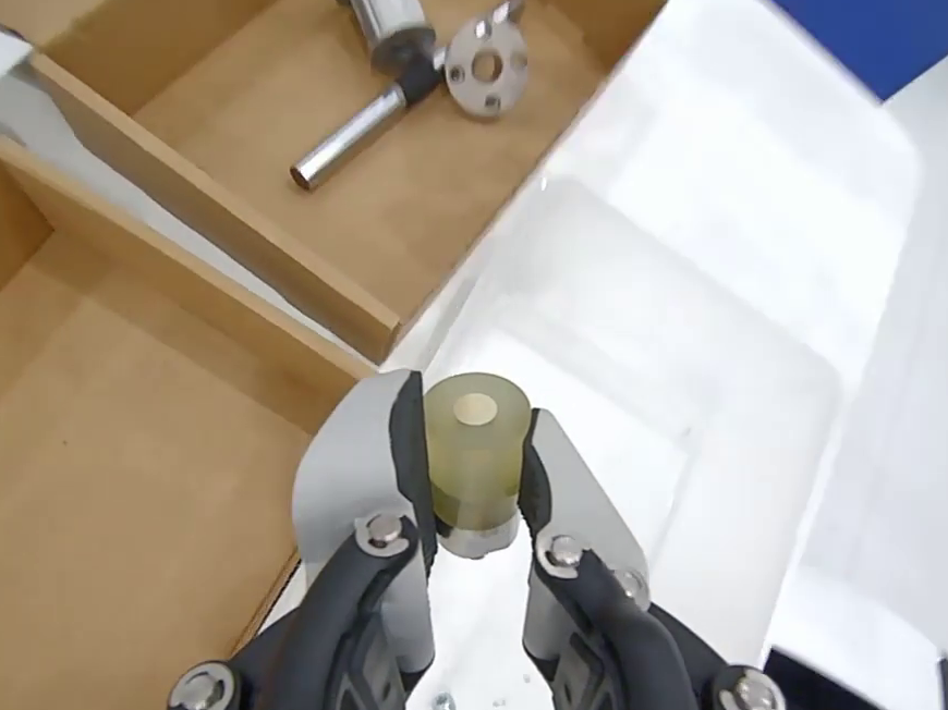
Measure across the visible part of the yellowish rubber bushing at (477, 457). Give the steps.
Real span ≈ 4.7 cm
Edges: (477, 372), (477, 558)
Span in pixels = 558 - 372 = 186 px
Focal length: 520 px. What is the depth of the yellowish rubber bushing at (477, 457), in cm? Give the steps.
Distance = focal length * real span / span in pixels = 520 * 4.7 / 186 = 13.1 cm
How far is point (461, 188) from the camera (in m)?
0.344
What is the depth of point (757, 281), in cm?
40.0
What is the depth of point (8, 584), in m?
0.235
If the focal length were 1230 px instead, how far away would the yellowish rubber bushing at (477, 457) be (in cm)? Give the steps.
Distance = focal length * real span / span in pixels = 1230 * 4.7 / 186 = 31.1 cm
